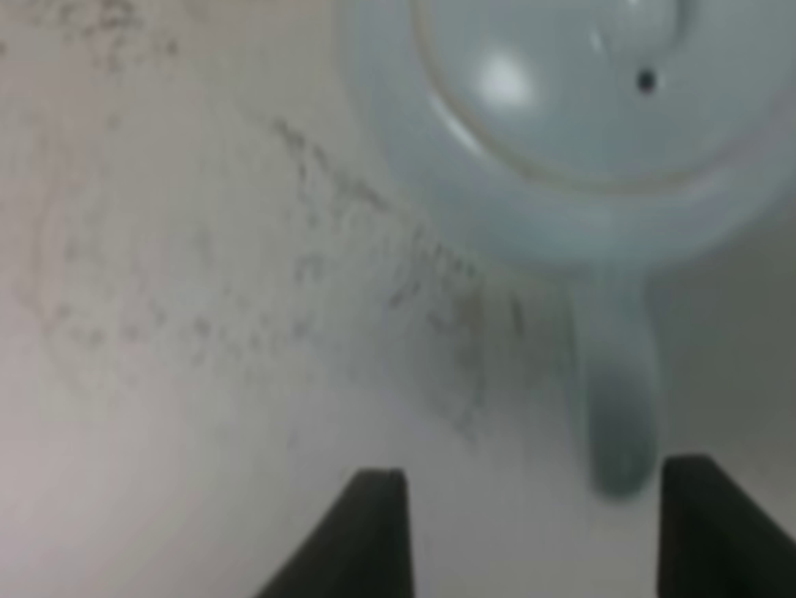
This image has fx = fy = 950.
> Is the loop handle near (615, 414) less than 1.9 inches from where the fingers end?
No.
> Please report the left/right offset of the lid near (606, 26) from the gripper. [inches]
Right by 0.7 inches.
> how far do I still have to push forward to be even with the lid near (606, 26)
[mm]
87 millimeters.
